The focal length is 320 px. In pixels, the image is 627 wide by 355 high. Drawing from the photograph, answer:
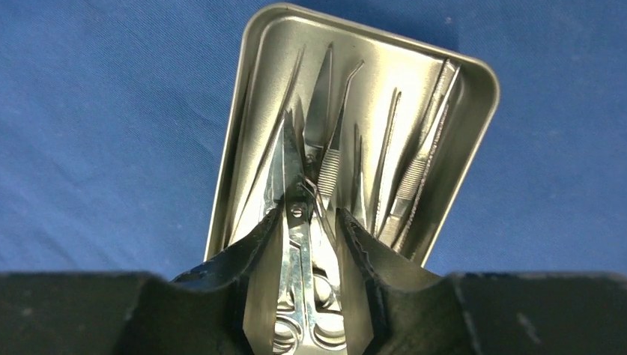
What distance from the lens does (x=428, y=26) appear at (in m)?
0.121

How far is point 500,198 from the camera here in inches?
5.83

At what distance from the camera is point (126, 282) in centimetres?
3.4

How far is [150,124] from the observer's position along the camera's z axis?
0.139m

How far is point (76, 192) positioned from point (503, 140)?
7.70 inches

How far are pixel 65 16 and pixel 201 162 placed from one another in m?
0.075

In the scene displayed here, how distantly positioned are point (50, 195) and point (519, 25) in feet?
0.708

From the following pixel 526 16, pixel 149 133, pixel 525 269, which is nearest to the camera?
pixel 526 16

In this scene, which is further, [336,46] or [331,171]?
[331,171]

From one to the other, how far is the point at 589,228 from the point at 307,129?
0.142m

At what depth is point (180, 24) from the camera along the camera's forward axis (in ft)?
0.406

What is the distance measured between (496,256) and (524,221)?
0.022 metres

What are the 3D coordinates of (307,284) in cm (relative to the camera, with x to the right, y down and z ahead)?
(-0.3, 5.6, 16.9)

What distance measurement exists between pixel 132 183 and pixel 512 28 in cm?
17.2

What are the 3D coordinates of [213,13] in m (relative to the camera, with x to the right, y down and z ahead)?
(-0.038, -0.062, 0.122)

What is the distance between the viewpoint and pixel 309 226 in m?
0.158

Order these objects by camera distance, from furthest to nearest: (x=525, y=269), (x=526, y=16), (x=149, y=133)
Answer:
(x=525, y=269) → (x=149, y=133) → (x=526, y=16)

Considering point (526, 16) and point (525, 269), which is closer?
point (526, 16)

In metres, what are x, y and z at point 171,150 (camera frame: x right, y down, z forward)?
(-0.063, -0.012, 0.143)

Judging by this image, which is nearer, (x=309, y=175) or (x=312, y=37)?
(x=312, y=37)

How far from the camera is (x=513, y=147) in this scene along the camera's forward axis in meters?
0.139

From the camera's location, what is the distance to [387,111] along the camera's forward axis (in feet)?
0.439

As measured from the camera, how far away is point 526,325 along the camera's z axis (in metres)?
0.031
